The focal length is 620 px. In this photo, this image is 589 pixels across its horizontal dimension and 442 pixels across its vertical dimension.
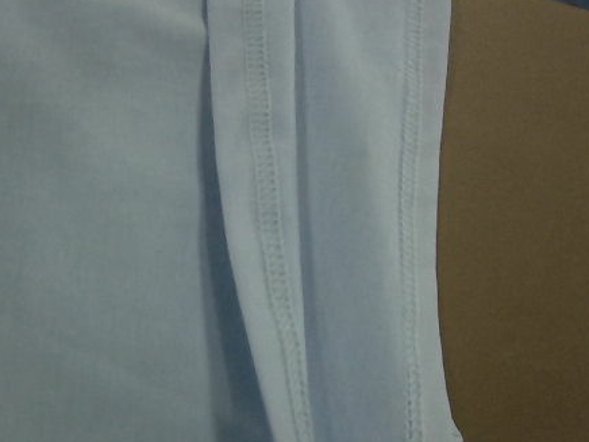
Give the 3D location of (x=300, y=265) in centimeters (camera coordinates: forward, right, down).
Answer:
(20.2, 0.2, 1.4)

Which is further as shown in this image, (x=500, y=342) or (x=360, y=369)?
(x=500, y=342)

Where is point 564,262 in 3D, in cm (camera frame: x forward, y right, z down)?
(23.7, 9.8, 1.5)

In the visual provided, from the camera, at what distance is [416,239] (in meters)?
0.22

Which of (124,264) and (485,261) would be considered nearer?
(124,264)

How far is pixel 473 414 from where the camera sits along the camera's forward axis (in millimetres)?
209

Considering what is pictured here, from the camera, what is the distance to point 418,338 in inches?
8.19

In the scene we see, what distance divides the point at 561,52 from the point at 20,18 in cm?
21.3

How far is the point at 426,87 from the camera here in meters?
0.24

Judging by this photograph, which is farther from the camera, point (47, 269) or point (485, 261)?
point (485, 261)

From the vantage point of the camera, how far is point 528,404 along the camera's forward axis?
0.22 metres

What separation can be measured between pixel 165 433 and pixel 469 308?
10.9 cm

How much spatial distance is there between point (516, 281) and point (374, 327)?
0.196 feet

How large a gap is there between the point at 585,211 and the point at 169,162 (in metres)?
0.16

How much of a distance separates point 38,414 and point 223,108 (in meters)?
0.11

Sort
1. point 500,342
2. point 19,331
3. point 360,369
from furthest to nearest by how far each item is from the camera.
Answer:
1. point 500,342
2. point 360,369
3. point 19,331

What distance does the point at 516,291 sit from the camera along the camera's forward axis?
0.23 meters

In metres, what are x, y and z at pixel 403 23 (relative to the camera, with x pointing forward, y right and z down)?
(0.244, 0.042, -0.077)

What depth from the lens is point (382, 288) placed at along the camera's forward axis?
0.21 meters

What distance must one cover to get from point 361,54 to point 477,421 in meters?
0.13

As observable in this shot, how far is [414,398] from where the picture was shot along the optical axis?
0.20 metres

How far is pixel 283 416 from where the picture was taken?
17.9 cm

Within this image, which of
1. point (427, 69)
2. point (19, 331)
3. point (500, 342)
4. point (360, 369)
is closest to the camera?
point (19, 331)
